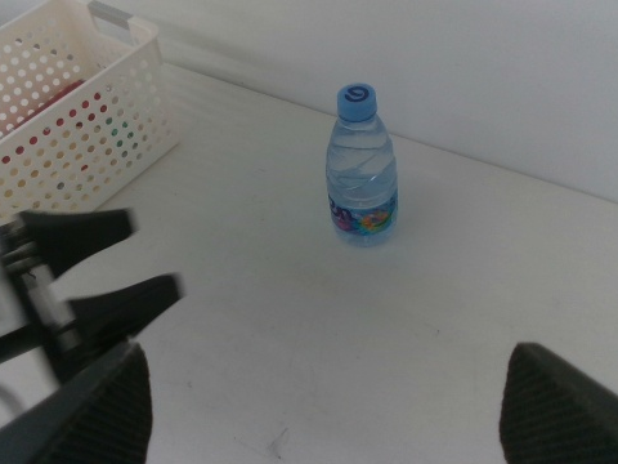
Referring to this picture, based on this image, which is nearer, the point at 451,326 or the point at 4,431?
the point at 4,431

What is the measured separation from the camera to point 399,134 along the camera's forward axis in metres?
0.676

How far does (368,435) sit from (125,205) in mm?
361

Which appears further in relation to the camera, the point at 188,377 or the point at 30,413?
the point at 188,377

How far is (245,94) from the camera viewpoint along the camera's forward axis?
735 mm

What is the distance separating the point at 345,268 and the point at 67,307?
289mm

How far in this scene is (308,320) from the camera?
532 millimetres

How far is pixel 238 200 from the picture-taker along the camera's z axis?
2.063ft

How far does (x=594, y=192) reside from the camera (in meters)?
0.588

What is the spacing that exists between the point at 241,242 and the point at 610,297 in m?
0.345

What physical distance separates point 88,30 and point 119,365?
0.671 m

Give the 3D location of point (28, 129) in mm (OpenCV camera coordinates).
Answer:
(-245, -90, 506)

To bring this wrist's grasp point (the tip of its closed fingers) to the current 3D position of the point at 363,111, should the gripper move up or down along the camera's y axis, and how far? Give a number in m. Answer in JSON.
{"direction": "up", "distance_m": 0.125}

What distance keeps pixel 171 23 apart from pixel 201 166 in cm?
21.8

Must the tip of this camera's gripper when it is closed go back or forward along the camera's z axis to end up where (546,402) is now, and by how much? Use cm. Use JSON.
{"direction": "back", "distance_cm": 1.9}

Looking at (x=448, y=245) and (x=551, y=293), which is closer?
(x=551, y=293)

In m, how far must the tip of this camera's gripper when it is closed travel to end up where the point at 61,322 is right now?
0.256

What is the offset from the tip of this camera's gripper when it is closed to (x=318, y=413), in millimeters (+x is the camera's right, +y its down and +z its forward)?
(4, 117, 361)

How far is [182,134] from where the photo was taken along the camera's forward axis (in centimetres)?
70.3

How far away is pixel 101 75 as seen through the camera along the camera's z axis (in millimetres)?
549

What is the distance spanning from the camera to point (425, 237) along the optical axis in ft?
1.908

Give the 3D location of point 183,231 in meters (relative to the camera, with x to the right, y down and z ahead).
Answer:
(-0.132, -0.001, 0.610)

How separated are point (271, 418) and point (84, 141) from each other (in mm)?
320

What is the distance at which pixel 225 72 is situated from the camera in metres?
0.765

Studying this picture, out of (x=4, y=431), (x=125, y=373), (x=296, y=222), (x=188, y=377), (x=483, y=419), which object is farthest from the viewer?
(x=296, y=222)

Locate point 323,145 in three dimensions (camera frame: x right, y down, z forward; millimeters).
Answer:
(17, -100, 667)

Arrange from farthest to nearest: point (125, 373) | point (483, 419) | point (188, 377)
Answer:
point (188, 377) → point (483, 419) → point (125, 373)
